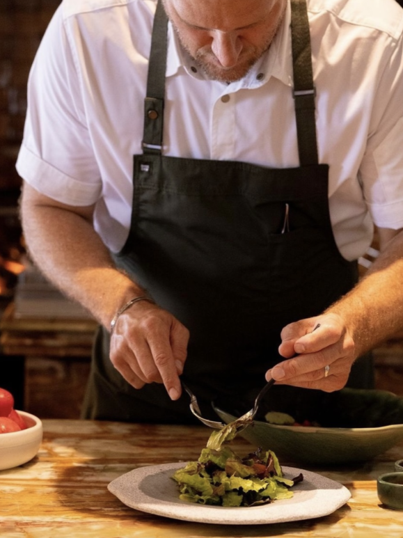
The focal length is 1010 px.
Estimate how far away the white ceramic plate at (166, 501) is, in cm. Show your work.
Edge pixels: (107, 489), (349, 499)
True span ≈ 33.5 cm
Span in pixels = √((349 − 107)² + (499 − 489)²) = 242 px
Depth = focal length × true span ÷ span in pixels = 1010 × 33.5 ÷ 242 = 139.8 cm
